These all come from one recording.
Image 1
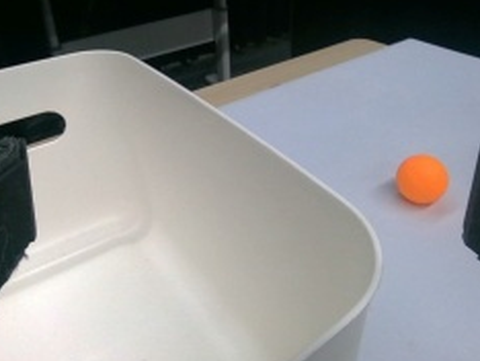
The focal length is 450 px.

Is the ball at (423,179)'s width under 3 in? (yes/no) Yes
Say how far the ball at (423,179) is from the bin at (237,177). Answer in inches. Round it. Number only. 8
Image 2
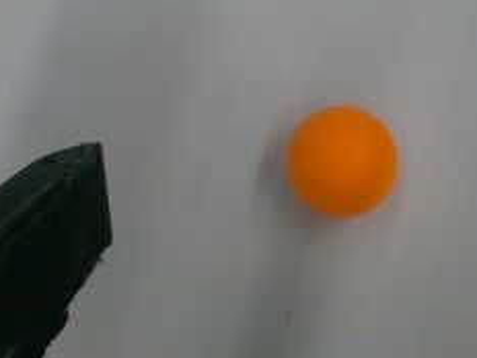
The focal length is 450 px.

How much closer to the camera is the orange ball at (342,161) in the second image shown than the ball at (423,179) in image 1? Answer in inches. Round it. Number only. 8
